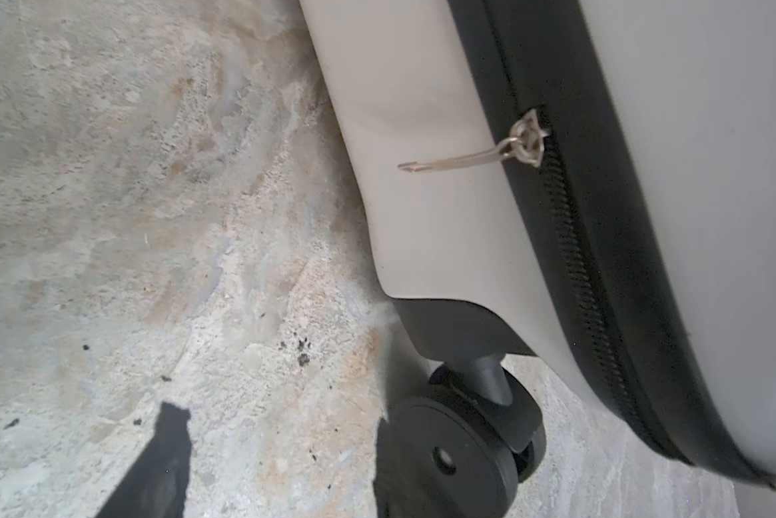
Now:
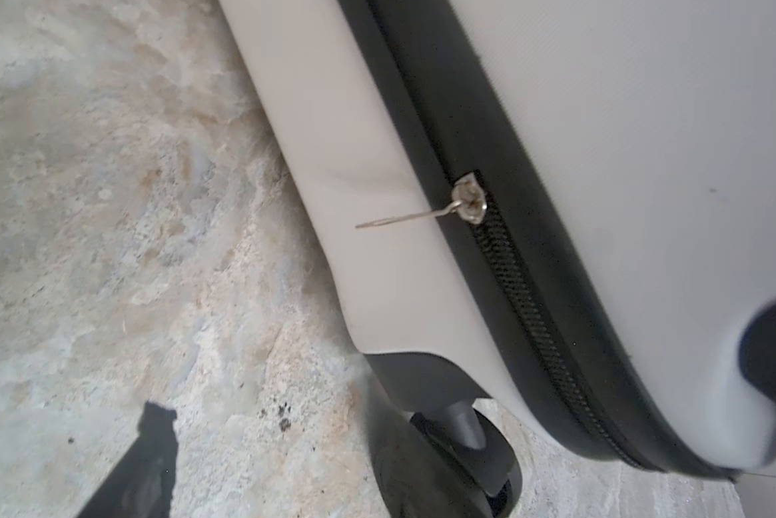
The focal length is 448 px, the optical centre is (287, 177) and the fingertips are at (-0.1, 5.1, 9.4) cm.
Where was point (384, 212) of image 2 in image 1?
[432, 152]
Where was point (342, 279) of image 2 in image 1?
[375, 220]
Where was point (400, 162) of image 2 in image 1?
[469, 90]
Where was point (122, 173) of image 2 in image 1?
[151, 76]
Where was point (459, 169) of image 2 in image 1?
[524, 103]
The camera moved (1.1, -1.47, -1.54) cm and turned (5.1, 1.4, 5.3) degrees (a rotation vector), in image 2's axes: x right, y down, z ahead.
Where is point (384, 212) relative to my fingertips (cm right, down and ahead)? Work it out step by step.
Match in image 1: (432, 152)
Lens distortion: small, but non-square pixels can throw off triangulation
Estimated depth ≈ 18.7 cm
Right of the camera = (x - centre x) · depth / focal length = (384 - 287) · 18.7 / 448 = 4.0 cm
Down from the camera = (y - centre y) · depth / focal length = (212 - 177) · 18.7 / 448 = 1.5 cm
Offset = (right, down, depth) - fingertips = (4.0, 1.5, 18.7) - (-0.1, 5.1, 9.4) = (4.1, -3.6, 9.3) cm
Would the fingertips close on that exact spot? no
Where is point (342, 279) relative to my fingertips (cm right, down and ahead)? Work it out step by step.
Match in image 1: (375, 220)
Lens distortion: small
Corrected for the turn = (375, 220) rotated by (-5.1, -1.4, -5.3) degrees = (370, 252)
Disparity in x = 370 - 342 = 28 px
Pixels from centre = 370 - 287 = 83 px
Depth = (focal length · move right - pixels from centre · move ahead) / disparity = (448 · 1.1 - 83 · (-1.54)) / 28 = (492.8 - (-127.82)) / 28 = 620.62 / 28 = 22.2 cm
Right of the camera ≈ 2.8 cm
Down from the camera ≈ 4.7 cm
Offset = (right, down, depth) - fingertips = (2.8, 4.7, 22.2) - (-0.1, 5.1, 9.4) = (2.9, -0.4, 12.8) cm
Would the fingertips close on that exact spot? no
